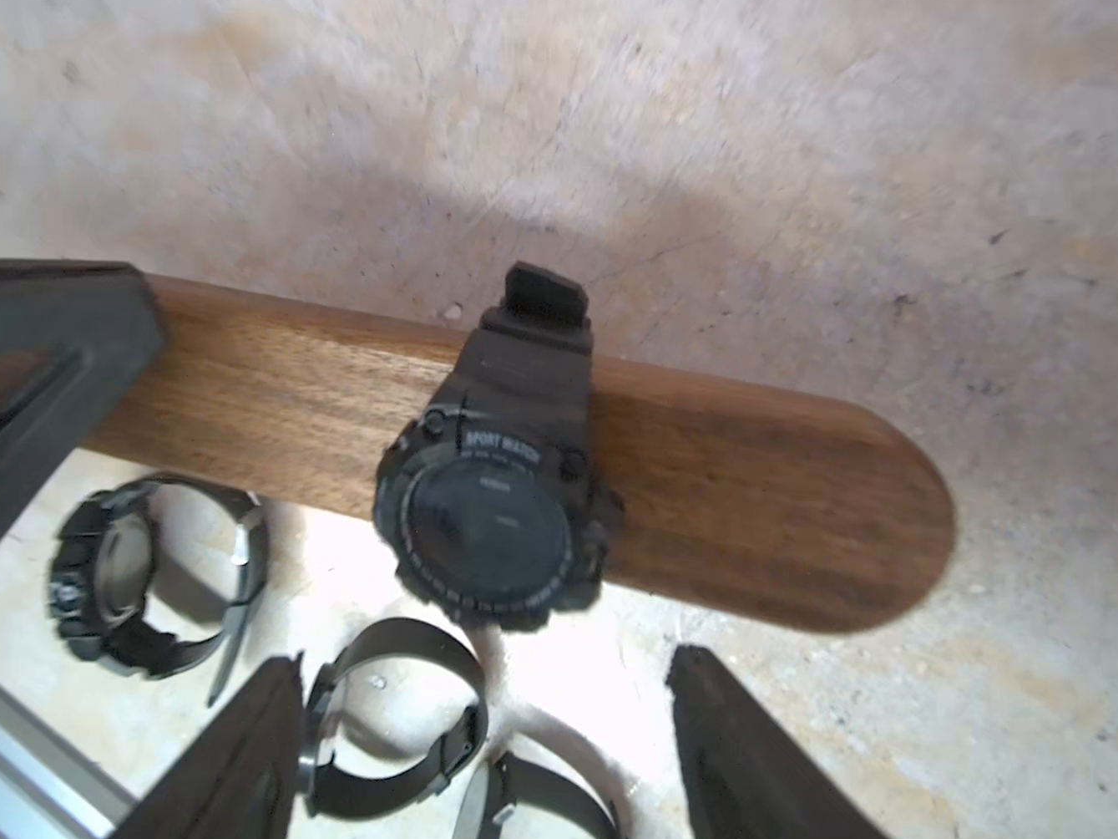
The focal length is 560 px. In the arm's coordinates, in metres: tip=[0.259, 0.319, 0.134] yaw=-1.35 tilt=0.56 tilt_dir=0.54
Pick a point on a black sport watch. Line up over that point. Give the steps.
Black sport watch: at (500, 516)
Spot straight below the gripper: (510, 634)
Error right in the image ≈ 0.000 m
Error up in the image ≈ 0.027 m
Image right, in the arm's axes = (cos(yaw), sin(yaw)) = (cos(-1.35), sin(-1.35)) = (0.219, -0.976)
Image up, in the arm's axes = (-sin(yaw), cos(yaw)) = (0.976, 0.219)
Move = error right × image right + error up × image up = 0.000 × (0.219, -0.976) + 0.027 × (0.976, 0.219) = (0.026, 0.006) m
Target = tip + move = (0.259, 0.319) + (0.026, 0.006) = (0.285, 0.325) m
Length of the move = √(0.026² + 0.006²) = 0.027 m
Lined up already (within 0.02 m)? 0.027 ≥ 0.02, so no
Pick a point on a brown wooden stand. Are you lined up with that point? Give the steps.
Brown wooden stand: at (789, 508)
Spot straight below the gripper: (510, 634)
Error right in the image ≈ 0.060 m
Error up in the image ≈ 0.027 m
Image right, in the arm's axes = (cos(yaw), sin(yaw)) = (cos(-1.35), sin(-1.35)) = (0.219, -0.976)
Image up, in the arm's axes = (-sin(yaw), cos(yaw)) = (0.976, 0.219)
Move = error right × image right + error up × image up = 0.060 × (0.219, -0.976) + 0.027 × (0.976, 0.219) = (0.039, -0.053) m
Target = tip + move = (0.259, 0.319) + (0.039, -0.053) = (0.298, 0.266) m
Length of the move = √(0.039² + (-0.053)²) = 0.066 m
Lined up (within 0.02 m)? 0.066 ≥ 0.02, so no
